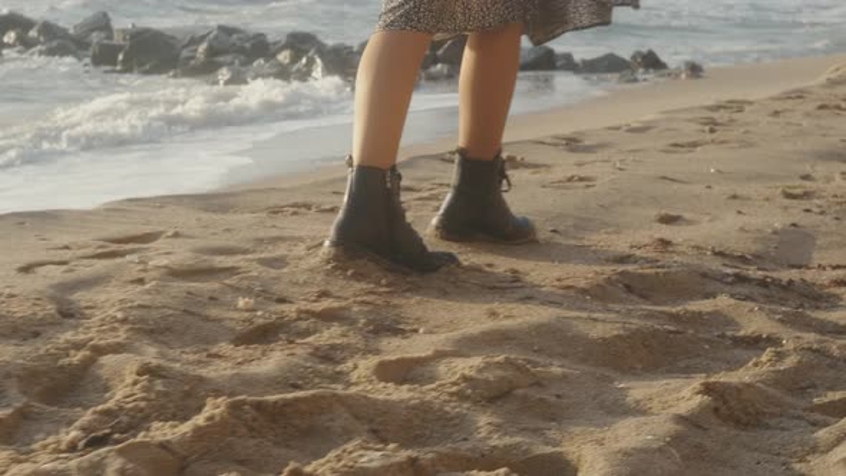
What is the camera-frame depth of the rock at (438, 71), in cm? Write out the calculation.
Edges: (422, 74), (457, 69)
True span across the line of sight ~ 26.4 cm
Span in pixels = sqrt((457 - 422)**2 + (74 - 69)**2) = 35 px
Focal length ~ 1350 px
Distance from the camera = focal length * true span / span in pixels = 1350 * 26.4 / 35 = 1018.3 cm
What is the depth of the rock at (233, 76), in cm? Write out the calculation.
Edges: (216, 76), (246, 74)
True span across the line of sight ~ 22.2 cm
Span in pixels = sqrt((246 - 216)**2 + (76 - 74)**2) = 30 px
Distance from the camera = focal length * true span / span in pixels = 1350 * 22.2 / 30 = 999.0 cm
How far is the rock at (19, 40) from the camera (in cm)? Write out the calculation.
Edges: (0, 42), (38, 42)
True span across the line of sight ~ 33.9 cm
Span in pixels = 38 - 0 = 38 px
Distance from the camera = focal length * true span / span in pixels = 1350 * 33.9 / 38 = 1204.3 cm
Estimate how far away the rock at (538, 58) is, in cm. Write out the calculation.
Edges: (520, 59), (556, 59)
True span across the line of sight ~ 28.3 cm
Span in pixels = 556 - 520 = 36 px
Distance from the camera = focal length * true span / span in pixels = 1350 * 28.3 / 36 = 1061.2 cm
